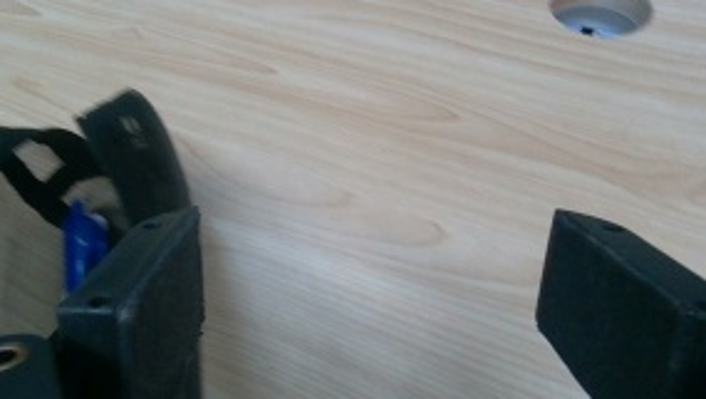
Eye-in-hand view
Compared with the spot at pixel x=271, y=375, is the pale wooden table at pixel x=353, y=87 closer to the camera? Yes or no? No
Is the camera more than 4 inches away from the spot at pixel x=382, y=137? Yes or no? Yes
Which one is more distant from the lens: the spot at pixel x=40, y=142 or the spot at pixel x=92, y=8? The spot at pixel x=92, y=8 is deeper.
How much depth separates the spot at pixel x=80, y=333 from the spot at pixel x=211, y=53? Looks like 9.1 inches.
Find the depth of the spot at pixel x=471, y=58. The camera is 11.0 inches from the spot at pixel x=471, y=58.
